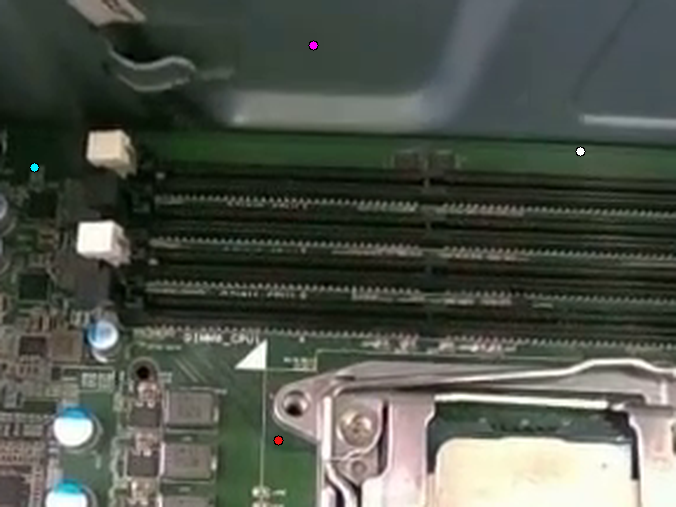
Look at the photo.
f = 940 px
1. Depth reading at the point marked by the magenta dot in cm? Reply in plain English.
Seen from the camera, the point marked by the magenta dot lies at a depth of 19.2 cm.
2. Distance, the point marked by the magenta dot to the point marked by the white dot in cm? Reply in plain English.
Measured point to point, the point marked by the magenta dot and the point marked by the white dot are 6.7 cm apart.
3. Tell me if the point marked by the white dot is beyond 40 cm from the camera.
no
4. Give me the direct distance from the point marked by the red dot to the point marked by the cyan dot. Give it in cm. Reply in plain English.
The estimated distance from the point marked by the cyan dot to the point marked by the red dot is 8.2 cm.
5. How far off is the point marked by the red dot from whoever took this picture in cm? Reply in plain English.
The camera depth at the point marked by the red dot is 19.0 cm.
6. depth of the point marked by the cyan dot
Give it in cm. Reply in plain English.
In this image, the depth of the point marked by the cyan dot is roughly 20.6 cm.
